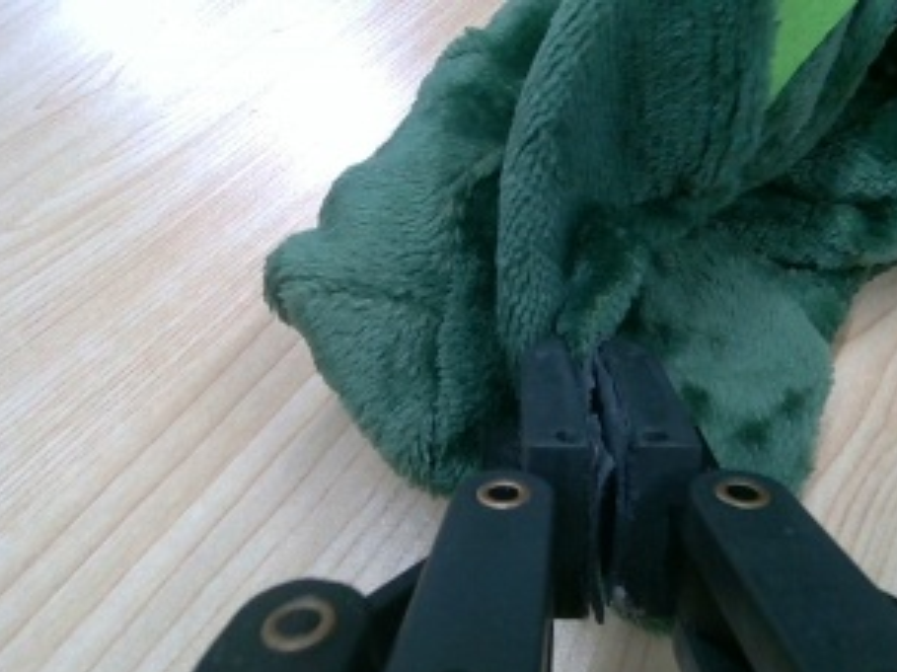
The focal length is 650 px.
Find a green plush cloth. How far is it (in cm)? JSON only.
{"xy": [605, 193], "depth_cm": 10.9}
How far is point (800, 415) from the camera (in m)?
0.106
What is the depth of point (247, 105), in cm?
22.7
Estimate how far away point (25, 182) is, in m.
0.216
